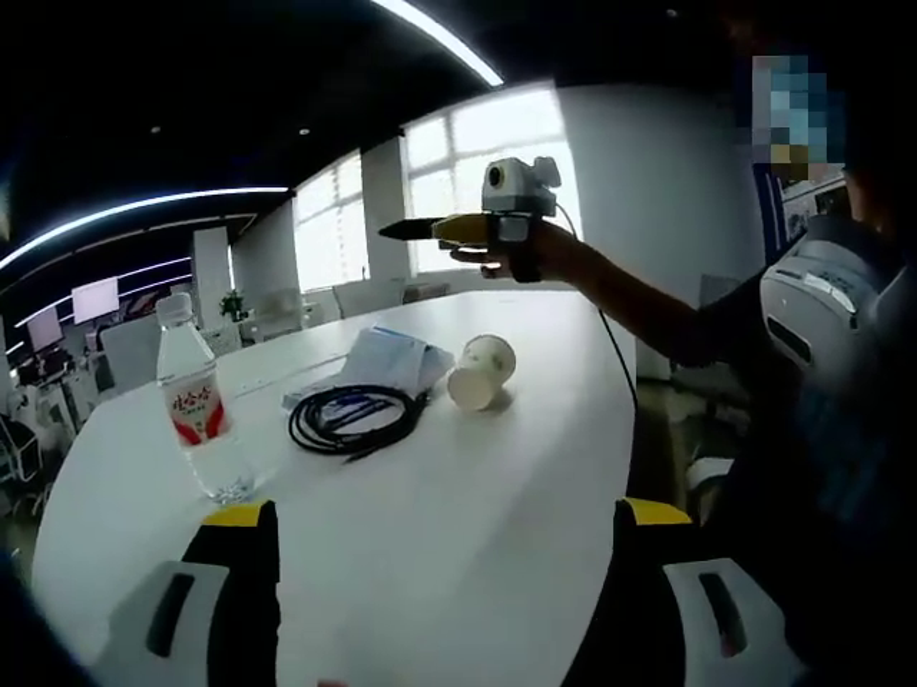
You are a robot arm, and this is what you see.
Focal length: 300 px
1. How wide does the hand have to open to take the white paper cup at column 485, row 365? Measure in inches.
2.2
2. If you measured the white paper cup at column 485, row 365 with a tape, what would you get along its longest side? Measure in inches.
3.9
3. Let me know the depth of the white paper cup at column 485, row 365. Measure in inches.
13.2
